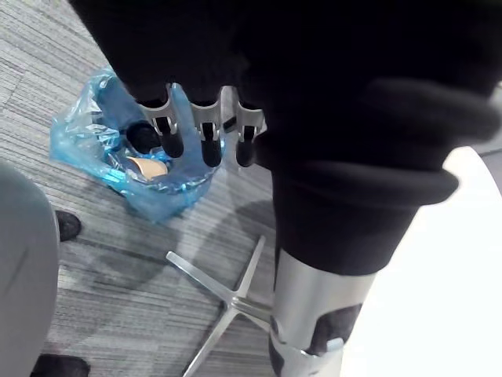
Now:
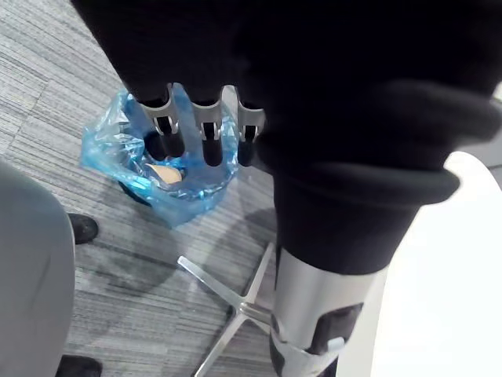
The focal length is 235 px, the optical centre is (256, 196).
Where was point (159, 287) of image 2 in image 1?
[148, 283]
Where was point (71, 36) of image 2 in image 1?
[47, 25]
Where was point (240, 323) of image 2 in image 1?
[232, 317]
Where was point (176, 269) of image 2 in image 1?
[164, 265]
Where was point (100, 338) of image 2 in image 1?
[87, 336]
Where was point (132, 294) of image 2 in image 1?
[119, 292]
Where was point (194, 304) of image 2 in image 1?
[185, 299]
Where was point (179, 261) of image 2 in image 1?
[167, 257]
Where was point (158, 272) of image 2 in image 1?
[146, 269]
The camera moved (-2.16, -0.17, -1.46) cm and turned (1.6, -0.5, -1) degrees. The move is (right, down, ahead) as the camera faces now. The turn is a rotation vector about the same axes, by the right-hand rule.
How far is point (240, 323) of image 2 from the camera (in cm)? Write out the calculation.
Same point in image 1: (232, 317)
Lens distortion: small
With the camera's turn undone = (232, 317) rotated by (-1.6, 0.5, 1) degrees = (232, 325)
Shift in x = 232 - 240 = -8 px, too small to triangulate
Depth by eye ≈ 65.7 cm
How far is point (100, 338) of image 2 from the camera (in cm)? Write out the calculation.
Same point in image 1: (87, 336)
Lens distortion: small
With the camera's turn undone = (87, 336) rotated by (-1.6, 0.5, 1) degrees = (85, 341)
Shift in x = 85 - 100 = -15 px
Pixels from centre = 85 - 256 = -171 px
Depth = (focal length * move right - pixels from centre * move ahead) / shift = (235 * (-2.16) - (-171) * (-1.46)) / (-15) = (-507.6 - 249.66) / (-15) = -757.26 / (-15) = 50.5 cm
